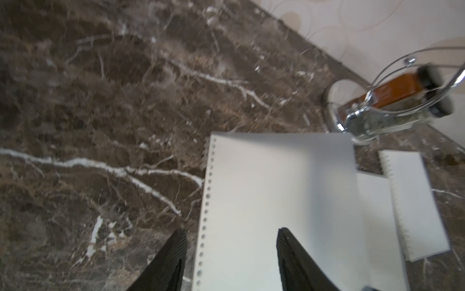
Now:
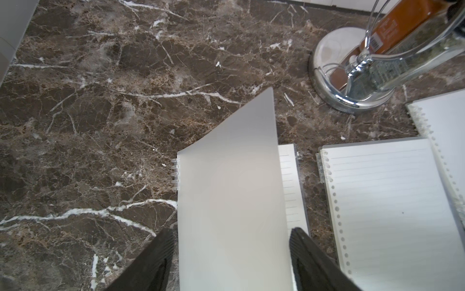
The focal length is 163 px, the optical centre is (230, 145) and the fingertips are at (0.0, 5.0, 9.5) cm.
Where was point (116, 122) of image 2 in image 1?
[153, 83]
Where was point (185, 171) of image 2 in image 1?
[222, 155]
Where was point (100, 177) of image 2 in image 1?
[124, 133]
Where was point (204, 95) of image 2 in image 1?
[241, 90]
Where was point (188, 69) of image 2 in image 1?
[231, 62]
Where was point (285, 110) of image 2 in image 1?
[303, 126]
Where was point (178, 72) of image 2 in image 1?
[222, 61]
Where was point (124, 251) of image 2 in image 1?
[136, 219]
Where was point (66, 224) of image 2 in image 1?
[68, 173]
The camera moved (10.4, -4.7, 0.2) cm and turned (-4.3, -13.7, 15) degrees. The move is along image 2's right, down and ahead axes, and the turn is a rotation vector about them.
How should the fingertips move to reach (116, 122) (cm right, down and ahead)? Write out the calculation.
Match in image 1: (153, 83)
Lens distortion: small
Corrected for the turn = (153, 83) rotated by (4.3, 13.7, -15) degrees = (181, 91)
Parallax in x = 181 - 116 = 65 px
Pixels from centre = 181 - 230 = -49 px
Depth = (focal length × move right - pixels from centre × move ahead) / parallax = (163 × 10.4 - (-49) × 0.2) / 65 = (1695.2 - (-9.8)) / 65 = 1705 / 65 = 26.2 cm
Right of the camera ≈ -18.3 cm
Down from the camera ≈ -3.4 cm
From the fingertips = (right, down, depth) - fingertips = (-18.3, -3.4, 26.2) - (0.0, 5.0, 9.5) = (-18.3, -8.4, 16.7) cm
Would closing now pinch that exact spot? no
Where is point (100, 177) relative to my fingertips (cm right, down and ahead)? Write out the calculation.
Match in image 1: (124, 133)
Lens distortion: small
Corrected for the turn = (124, 133) rotated by (4.3, 13.7, -15) degrees = (171, 143)
Parallax in x = 171 - 100 = 71 px
Pixels from centre = 171 - 230 = -59 px
Depth = (focal length × move right - pixels from centre × move ahead) / parallax = (163 × 10.4 - (-59) × 0.2) / 71 = (1695.2 - (-11.8)) / 71 = 1707 / 71 = 24.0 cm
Right of the camera ≈ -19.1 cm
Down from the camera ≈ 4.5 cm
From the fingertips = (right, down, depth) - fingertips = (-19.1, 4.5, 24.0) - (0.0, 5.0, 9.5) = (-19.1, -0.5, 14.5) cm
Would closing now pinch that exact spot? no
